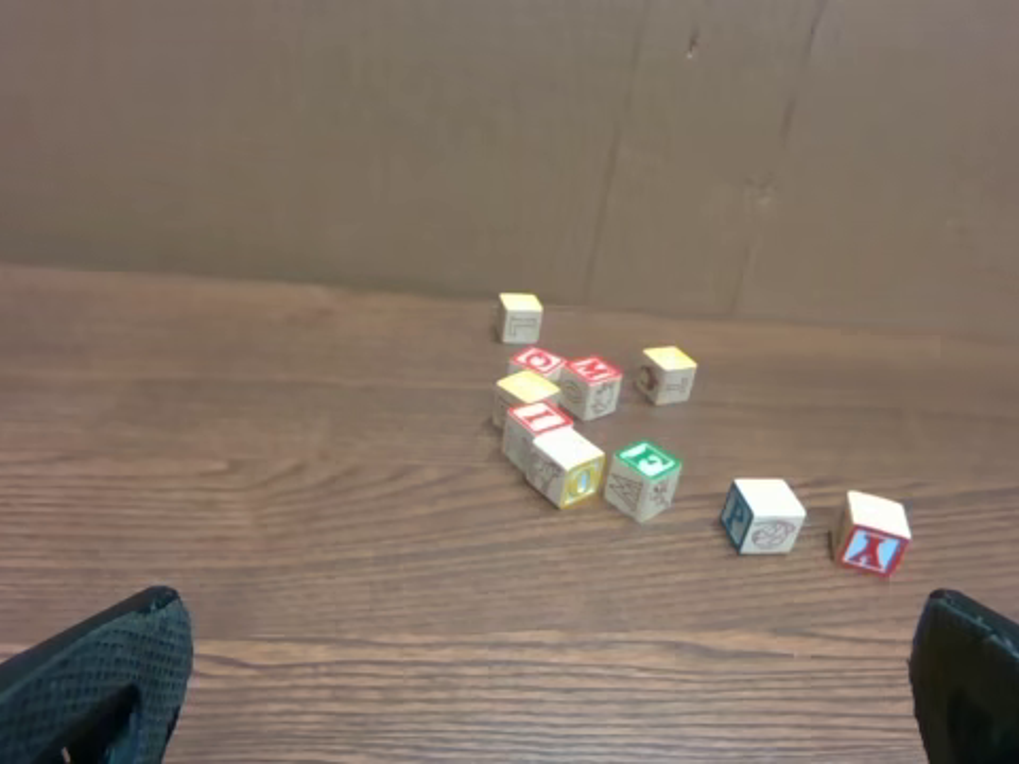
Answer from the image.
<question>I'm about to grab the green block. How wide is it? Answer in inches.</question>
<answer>approx. 1.5 inches</answer>
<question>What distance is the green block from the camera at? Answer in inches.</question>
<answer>approx. 14.7 inches</answer>
